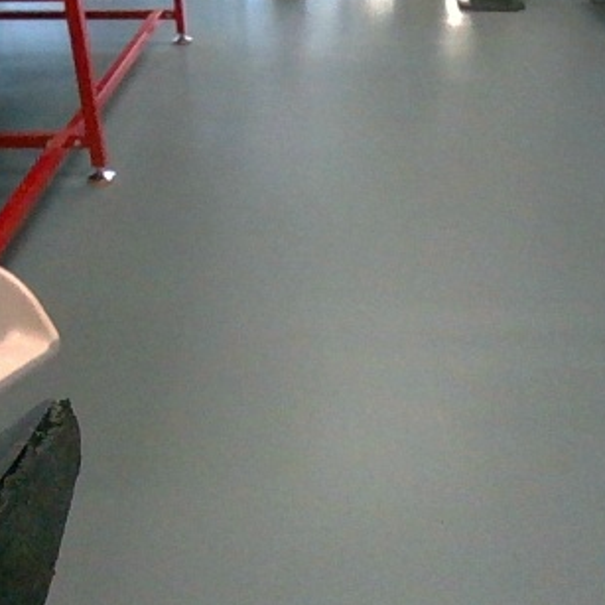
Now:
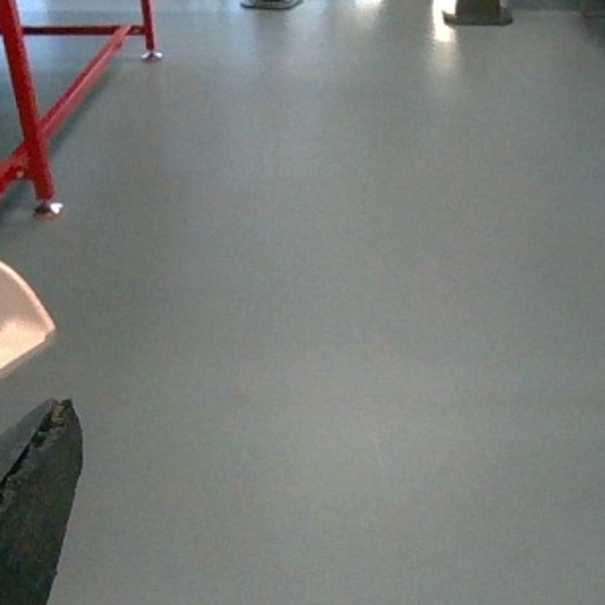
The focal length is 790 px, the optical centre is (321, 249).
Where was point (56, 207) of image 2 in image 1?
[109, 175]
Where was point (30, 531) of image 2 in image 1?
on the gripper
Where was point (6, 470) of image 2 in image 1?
on the gripper
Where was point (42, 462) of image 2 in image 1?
on the gripper
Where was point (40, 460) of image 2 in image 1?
on the gripper
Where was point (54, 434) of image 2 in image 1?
on the gripper
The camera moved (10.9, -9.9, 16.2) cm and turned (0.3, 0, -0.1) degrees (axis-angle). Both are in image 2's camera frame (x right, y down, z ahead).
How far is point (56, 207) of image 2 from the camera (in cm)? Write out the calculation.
Match in image 1: (109, 175)
Lens distortion: small
Corrected for the turn = (109, 175) rotated by (-0.3, 0, 0.1) degrees = (109, 179)
Shift in x = 109 − 56 = 53 px
Pixels from centre = 109 − 321 = -212 px
Depth = (focal length × move right − pixels from centre × move ahead) ÷ shift = (790 × 10.9 − (-212) × 16.2) ÷ 53 = (8611 − (-3434.4)) ÷ 53 = 12045.4 ÷ 53 = 227.3 cm
